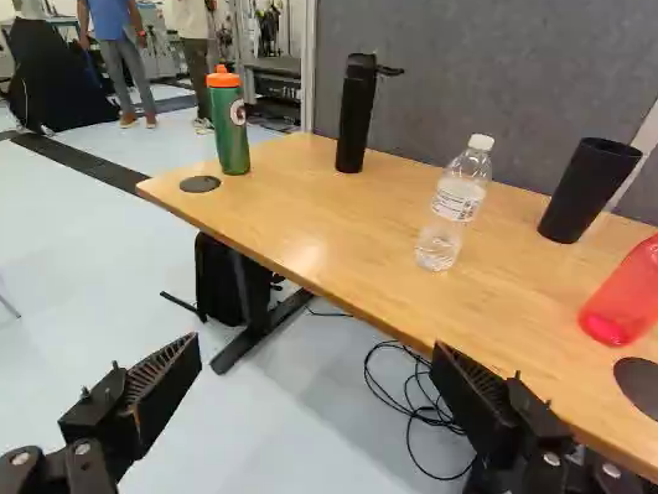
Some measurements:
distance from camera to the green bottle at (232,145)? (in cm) Around 68.8 cm.
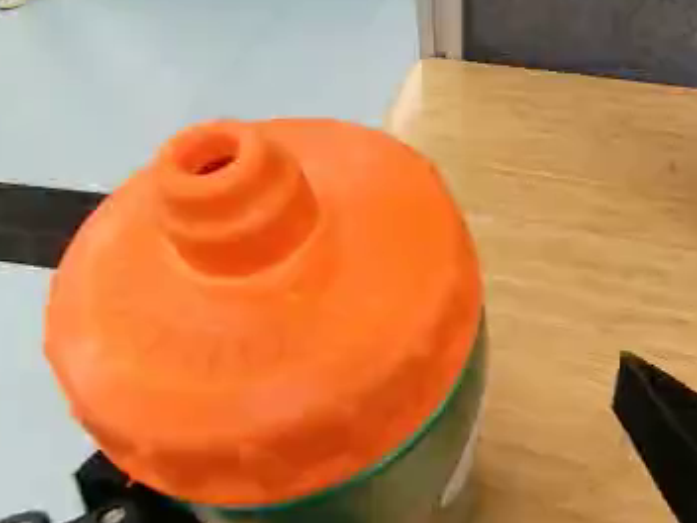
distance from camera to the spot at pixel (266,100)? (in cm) Around 166.7 cm.
